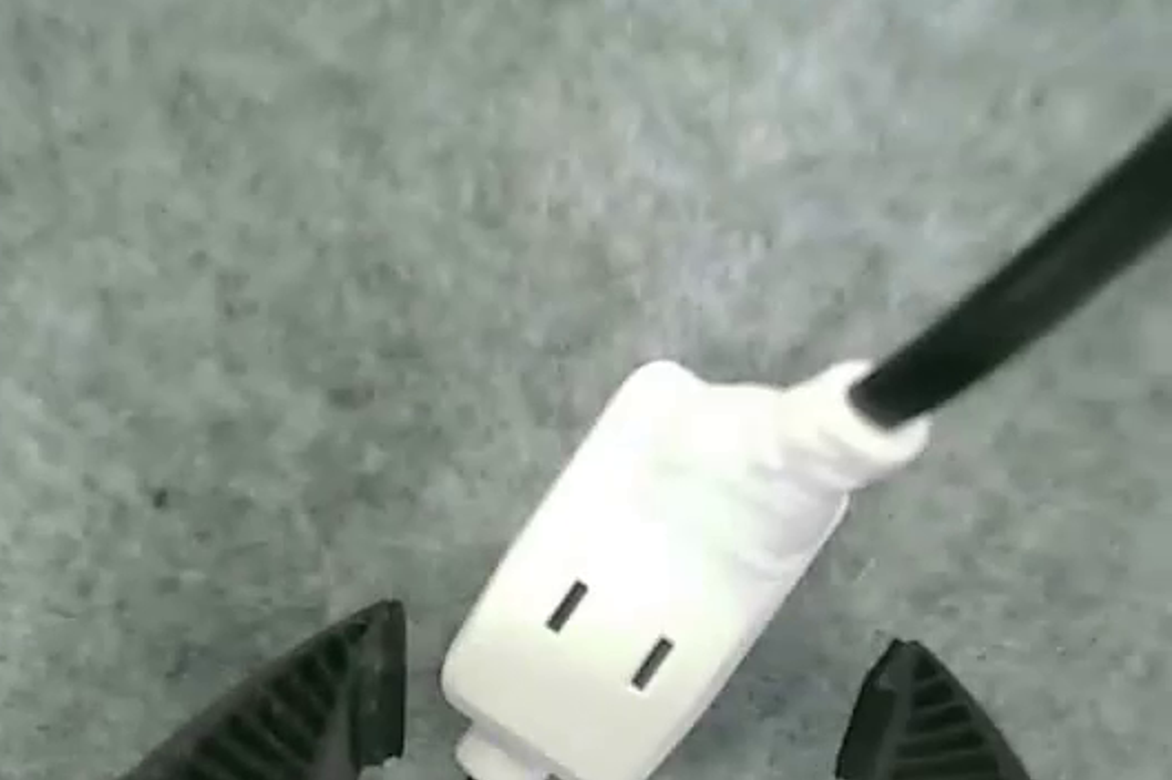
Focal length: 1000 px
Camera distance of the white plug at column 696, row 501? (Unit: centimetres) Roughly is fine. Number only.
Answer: 11
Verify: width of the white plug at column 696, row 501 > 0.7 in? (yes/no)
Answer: yes
